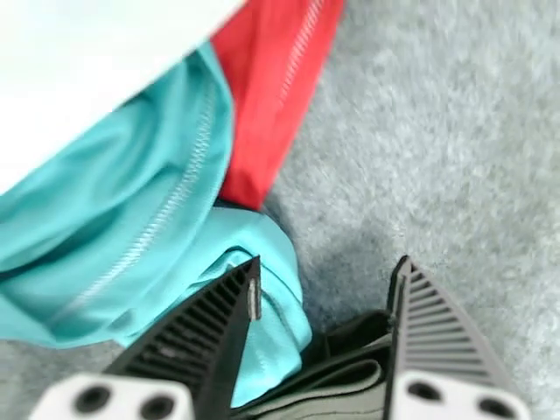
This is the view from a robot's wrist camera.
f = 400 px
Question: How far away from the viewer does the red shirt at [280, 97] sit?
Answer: It's 6 inches away.

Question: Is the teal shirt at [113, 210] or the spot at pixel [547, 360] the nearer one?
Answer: The teal shirt at [113, 210], I think.

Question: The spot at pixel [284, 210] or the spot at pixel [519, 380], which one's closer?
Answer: The spot at pixel [284, 210], I think.

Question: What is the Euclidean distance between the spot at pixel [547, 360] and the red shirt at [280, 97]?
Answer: 8 inches or so.

